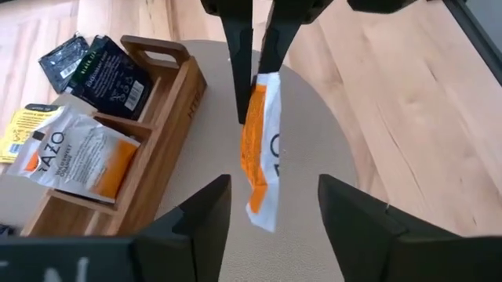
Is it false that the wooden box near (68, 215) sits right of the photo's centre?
Yes
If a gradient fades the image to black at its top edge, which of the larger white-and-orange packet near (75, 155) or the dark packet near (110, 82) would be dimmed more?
The dark packet
